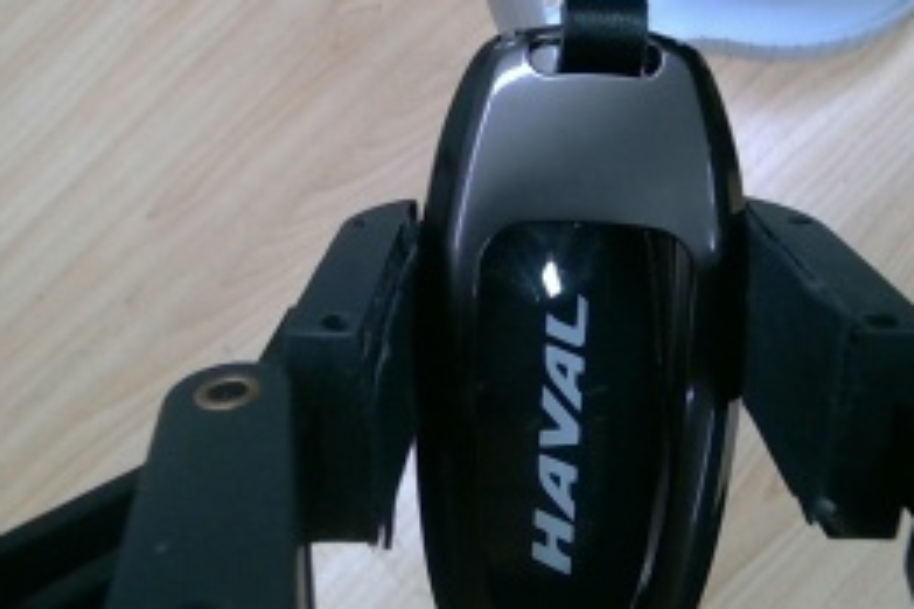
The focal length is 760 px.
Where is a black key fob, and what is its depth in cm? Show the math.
Pixel: (583, 274)
Opposite edges: (418, 316), (740, 316)
Size in pixels = 740 - 418 = 322 px
Physical size: about 4.0 cm
Distance = focal length * physical size / size in pixels = 760 * 4.0 / 322 = 9.4 cm
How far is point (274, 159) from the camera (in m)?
0.370
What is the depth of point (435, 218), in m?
0.097
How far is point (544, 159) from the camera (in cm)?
9.4
